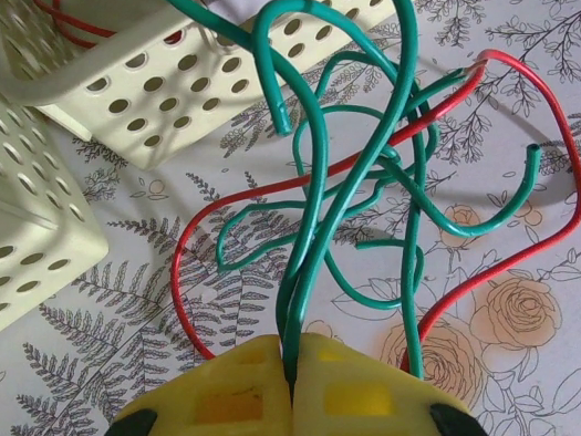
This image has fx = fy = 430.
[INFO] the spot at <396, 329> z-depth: 17.1 centimetres
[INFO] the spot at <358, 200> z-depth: 18.6 centimetres
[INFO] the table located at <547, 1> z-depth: 20.3 centimetres
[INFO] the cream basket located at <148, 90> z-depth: 15.3 centimetres
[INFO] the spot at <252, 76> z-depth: 18.4 centimetres
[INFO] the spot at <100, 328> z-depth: 18.6 centimetres
